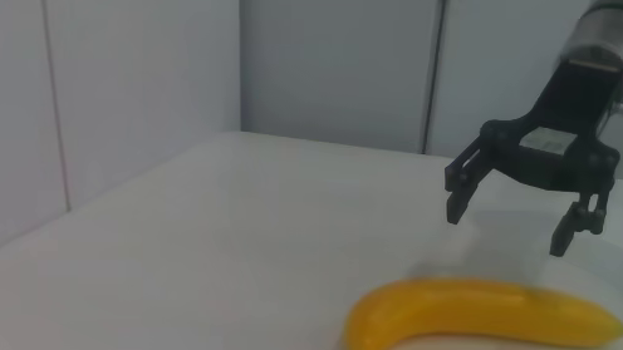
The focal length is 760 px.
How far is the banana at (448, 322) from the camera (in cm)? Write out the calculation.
True size ≈ 15.7 cm
Edge pixels: (344, 340), (583, 300)
Apparent size = √((583 - 344)² + (340 - 300)²) = 242 px
Depth = focal length × true size / apparent size = 760 × 15.7 / 242 = 49.3 cm
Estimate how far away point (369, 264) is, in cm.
60.0
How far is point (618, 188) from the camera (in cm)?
76.0
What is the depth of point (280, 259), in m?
0.606
